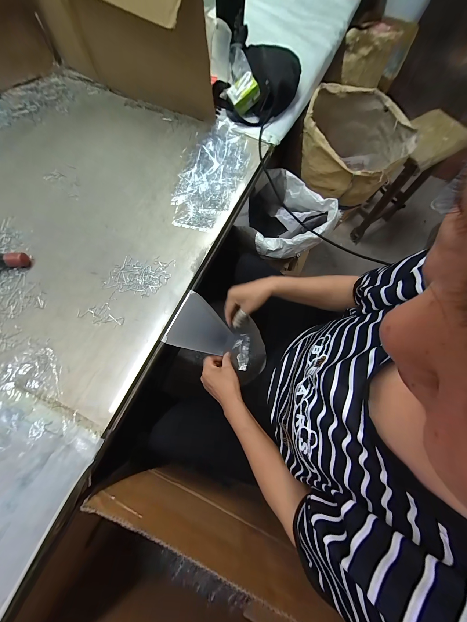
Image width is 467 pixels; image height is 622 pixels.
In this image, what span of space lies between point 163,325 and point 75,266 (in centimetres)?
22.8

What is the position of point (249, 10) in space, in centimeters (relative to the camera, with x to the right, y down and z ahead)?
(6.1, -118.2, 82.5)

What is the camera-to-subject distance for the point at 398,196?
4.419 ft

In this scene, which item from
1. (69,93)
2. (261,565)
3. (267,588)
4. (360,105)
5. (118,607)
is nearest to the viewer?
(267,588)

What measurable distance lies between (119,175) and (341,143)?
3.059 feet

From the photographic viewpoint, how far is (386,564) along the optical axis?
0.499 feet

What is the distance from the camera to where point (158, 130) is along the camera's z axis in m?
0.567

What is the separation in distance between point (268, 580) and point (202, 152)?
854 mm

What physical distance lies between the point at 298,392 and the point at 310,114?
2.808 ft

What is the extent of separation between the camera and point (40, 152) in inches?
20.67

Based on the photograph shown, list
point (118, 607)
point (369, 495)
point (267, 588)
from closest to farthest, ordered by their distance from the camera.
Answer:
point (369, 495) < point (267, 588) < point (118, 607)

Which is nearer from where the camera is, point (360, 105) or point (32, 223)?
point (32, 223)

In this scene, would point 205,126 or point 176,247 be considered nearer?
point 176,247

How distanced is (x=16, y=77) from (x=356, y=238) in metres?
1.701

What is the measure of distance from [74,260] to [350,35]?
1390 mm

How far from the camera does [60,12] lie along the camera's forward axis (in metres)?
0.513

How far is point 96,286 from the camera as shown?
425 mm

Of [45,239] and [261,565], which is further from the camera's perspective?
[45,239]

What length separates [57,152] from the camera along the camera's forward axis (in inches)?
20.71

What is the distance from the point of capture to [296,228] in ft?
2.153

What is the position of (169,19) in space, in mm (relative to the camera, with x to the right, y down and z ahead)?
(-111, -505, 363)

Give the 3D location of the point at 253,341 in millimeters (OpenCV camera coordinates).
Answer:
(111, 166, 1147)

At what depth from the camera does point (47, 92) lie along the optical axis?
0.602m
